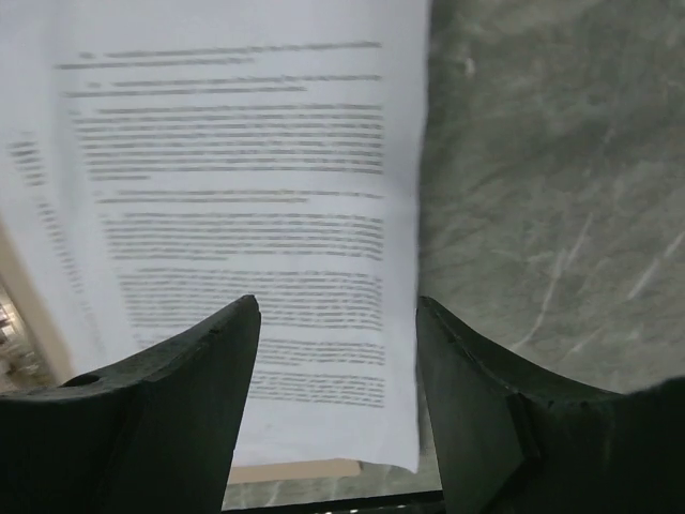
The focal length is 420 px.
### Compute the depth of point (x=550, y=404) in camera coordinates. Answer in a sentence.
Point (x=550, y=404) is at a depth of 55 millimetres.

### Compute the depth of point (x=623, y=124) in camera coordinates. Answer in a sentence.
Point (x=623, y=124) is at a depth of 200 millimetres.

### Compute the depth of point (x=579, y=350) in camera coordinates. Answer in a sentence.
Point (x=579, y=350) is at a depth of 251 millimetres.

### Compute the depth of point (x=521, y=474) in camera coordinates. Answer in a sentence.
Point (x=521, y=474) is at a depth of 61 millimetres.

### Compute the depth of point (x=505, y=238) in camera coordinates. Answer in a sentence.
Point (x=505, y=238) is at a depth of 227 millimetres.

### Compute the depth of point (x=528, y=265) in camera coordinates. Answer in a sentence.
Point (x=528, y=265) is at a depth of 232 millimetres.

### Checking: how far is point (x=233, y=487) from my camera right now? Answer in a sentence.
Measured from the camera, point (x=233, y=487) is 327 millimetres away.

